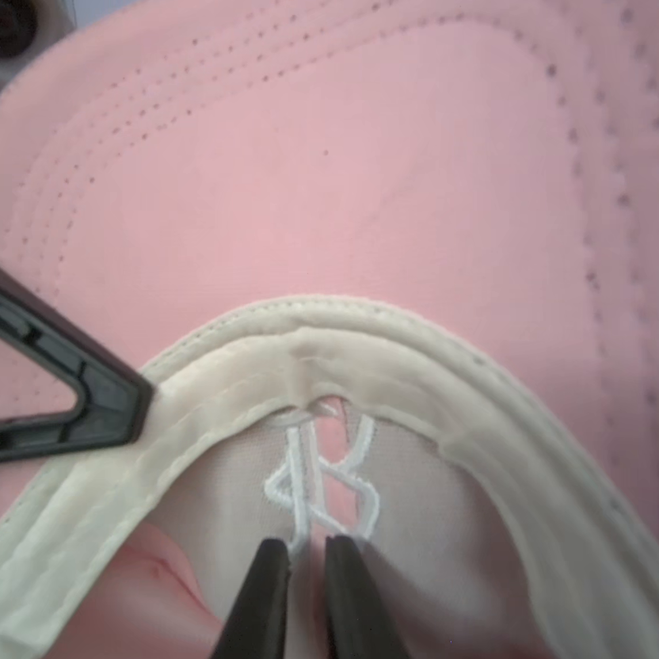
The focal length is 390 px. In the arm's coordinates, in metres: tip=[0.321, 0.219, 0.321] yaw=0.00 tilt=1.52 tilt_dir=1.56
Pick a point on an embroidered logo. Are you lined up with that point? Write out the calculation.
Embroidered logo: pixel (320, 473)
Spot straight below the gripper: (291, 557)
Offset right in the picture ~ 0.005 m
Offset up in the picture ~ 0.006 m
Picture right, in the arm's axes = (cos(yaw), sin(yaw)) = (cos(0.00), sin(0.00)) = (1.000, 0.000)
Picture up, in the arm's axes = (-sin(yaw), cos(yaw)) = (0.000, 1.000)
Move = offset right * picture right + offset up * picture up = 0.005 * (1.000, 0.000) + 0.006 * (0.000, 1.000) = (0.005, 0.006) m
Goal = tip + move = (0.321, 0.219) + (0.005, 0.006) = (0.326, 0.225) m
Distance to move = sqrt(0.005**2 + 0.006**2) = 0.008 m
Lined up (within 0.02 m)? 0.008 < 0.02, so yes
